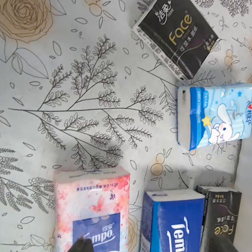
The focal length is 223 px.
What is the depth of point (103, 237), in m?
0.16
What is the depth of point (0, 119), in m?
0.15
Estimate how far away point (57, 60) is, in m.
0.16
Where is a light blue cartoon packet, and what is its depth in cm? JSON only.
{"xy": [214, 115], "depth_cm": 19.6}
